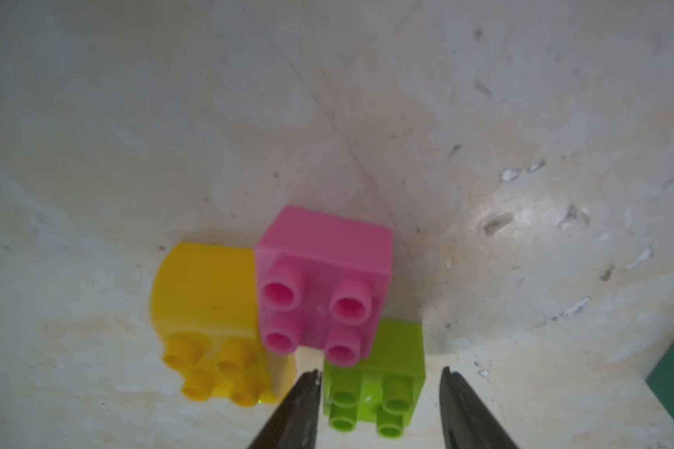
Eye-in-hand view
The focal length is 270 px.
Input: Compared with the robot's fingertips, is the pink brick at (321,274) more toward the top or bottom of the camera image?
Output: top
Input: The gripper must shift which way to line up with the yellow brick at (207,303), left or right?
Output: left
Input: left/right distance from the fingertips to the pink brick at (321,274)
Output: left: 0.5 inches
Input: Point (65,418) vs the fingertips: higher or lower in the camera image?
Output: lower
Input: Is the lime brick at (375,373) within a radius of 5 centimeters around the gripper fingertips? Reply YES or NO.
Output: YES
